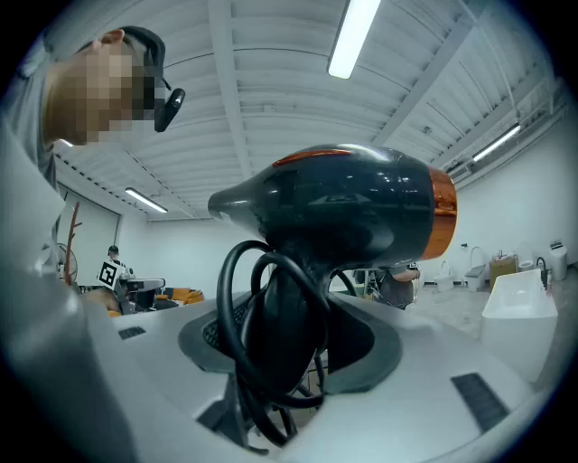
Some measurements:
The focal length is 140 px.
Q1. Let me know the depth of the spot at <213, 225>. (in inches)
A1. Depth: 142.3in.

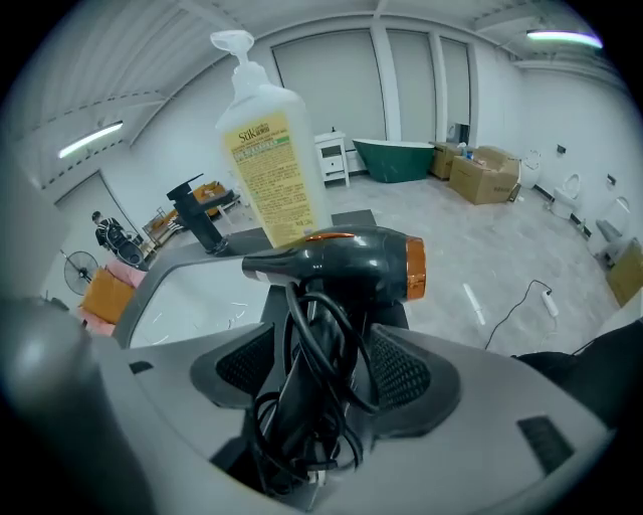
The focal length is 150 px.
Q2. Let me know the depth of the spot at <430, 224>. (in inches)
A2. Depth: 52.0in.

